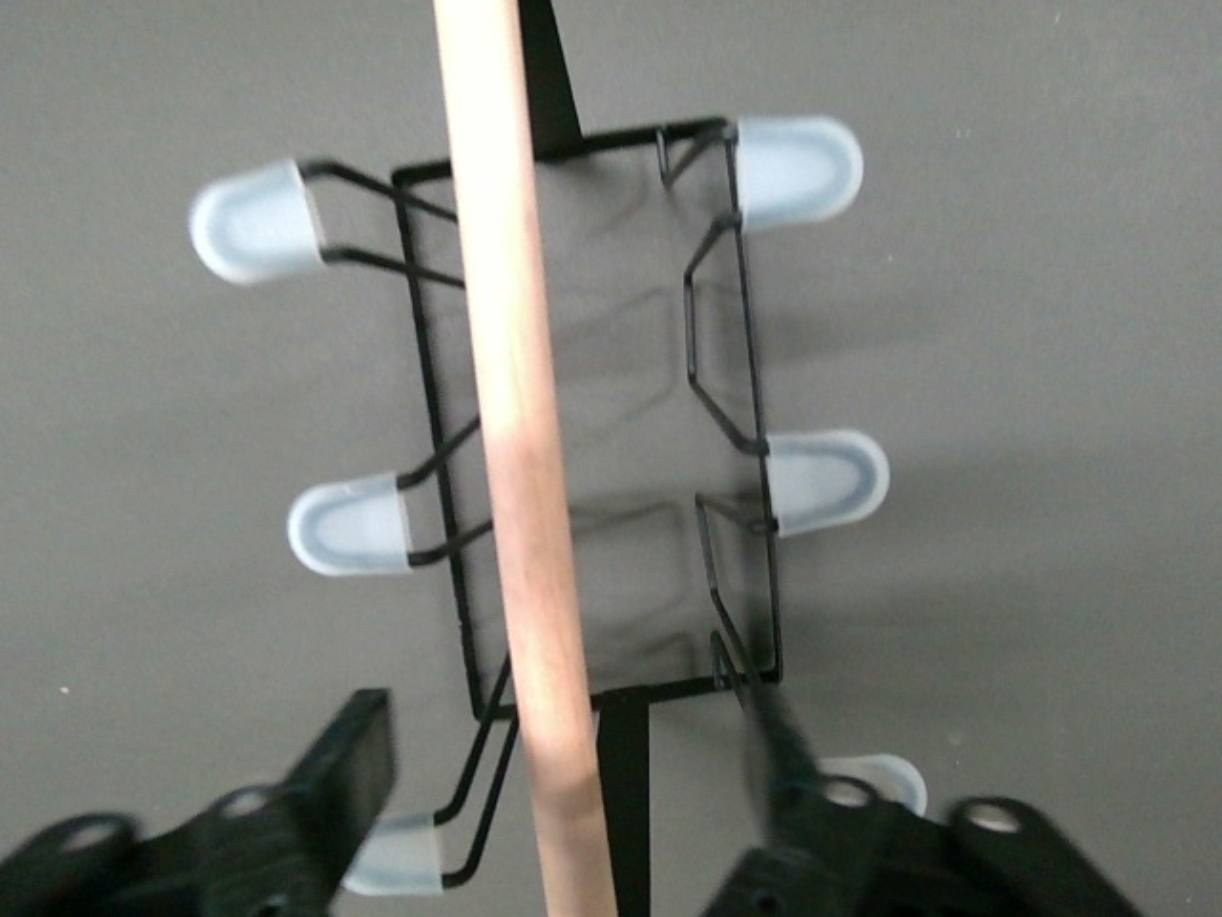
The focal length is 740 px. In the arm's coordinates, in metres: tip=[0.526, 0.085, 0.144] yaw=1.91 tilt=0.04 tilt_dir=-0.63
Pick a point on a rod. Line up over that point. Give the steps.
Rod: at (527, 381)
Going straight down, the gripper lands at: (570, 746)
Error right in the picture ≈ -0.001 m
Error up in the picture ≈ 0.080 m
Picture right, in the arm's axes = (cos(yaw), sin(yaw)) = (cos(1.91), sin(1.91)) = (-0.333, 0.943)
Picture up, in the arm's axes = (-sin(yaw), cos(yaw)) = (-0.943, -0.333)
Move = error right × picture right + error up × picture up = -0.001 × (-0.333, 0.943) + 0.080 × (-0.943, -0.333) = (-0.075, -0.028) m
Target = tip + move = (0.526, 0.085) + (-0.075, -0.028) = (0.451, 0.057) m
Distance to move = √((-0.075)² + (-0.028)²) = 0.080 m
Lined up to begin with (within 0.02 m)? 0.080 ≥ 0.02, so no
